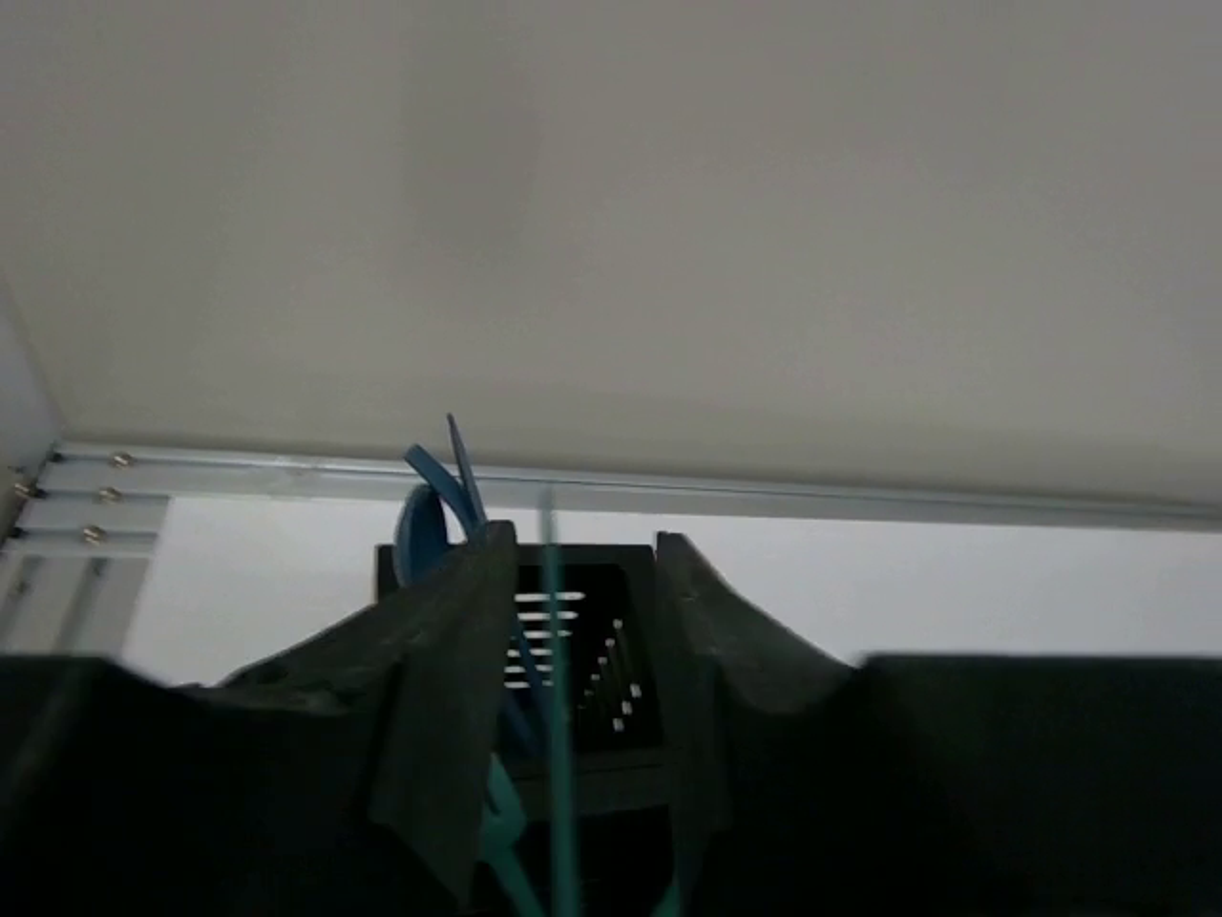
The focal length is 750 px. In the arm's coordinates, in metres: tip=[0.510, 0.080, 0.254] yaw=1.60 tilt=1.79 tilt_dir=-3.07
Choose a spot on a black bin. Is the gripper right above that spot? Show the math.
Black bin: pixel (608, 660)
Going straight down, the gripper lands at: (511, 796)
Error right in the image ≈ 0.035 m
Error up in the image ≈ 0.082 m
Image right, in the arm's axes = (cos(yaw), sin(yaw)) = (cos(1.60), sin(1.60)) = (-0.029, 1.000)
Image up, in the arm's axes = (-sin(yaw), cos(yaw)) = (-1.000, -0.029)
Move = error right * image right + error up * image up = 0.035 * (-0.029, 1.000) + 0.082 * (-1.000, -0.029) = (-0.083, 0.033) m
New position = tip + move = (0.510, 0.080) + (-0.083, 0.033) = (0.427, 0.113) m
Distance to move = sqrt((-0.083)^2 + 0.033^2) = 0.089 m
Lined up (within 0.02 m)? 0.089 >= 0.02, so no
